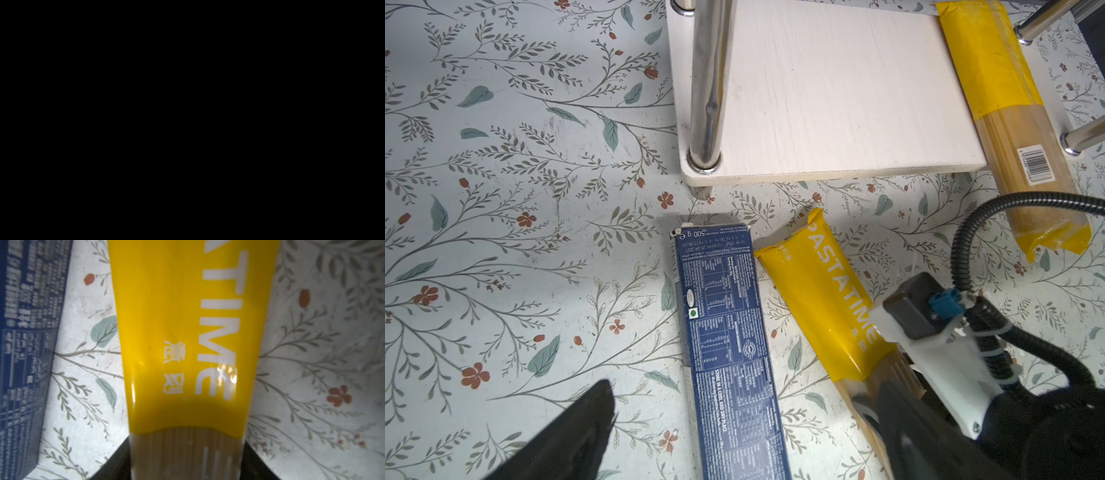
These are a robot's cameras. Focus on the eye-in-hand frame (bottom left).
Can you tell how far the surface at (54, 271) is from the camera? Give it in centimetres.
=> Maybe 7.7 centimetres.
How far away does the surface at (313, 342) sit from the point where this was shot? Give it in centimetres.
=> Estimated at 8.0 centimetres.
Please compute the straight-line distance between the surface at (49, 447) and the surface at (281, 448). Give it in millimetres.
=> Roughly 191 millimetres.
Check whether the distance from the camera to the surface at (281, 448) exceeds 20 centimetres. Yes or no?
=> No.
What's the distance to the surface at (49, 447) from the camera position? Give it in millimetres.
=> I'd say 119 millimetres.
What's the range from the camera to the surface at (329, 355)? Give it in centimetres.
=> It's 8.0 centimetres away.
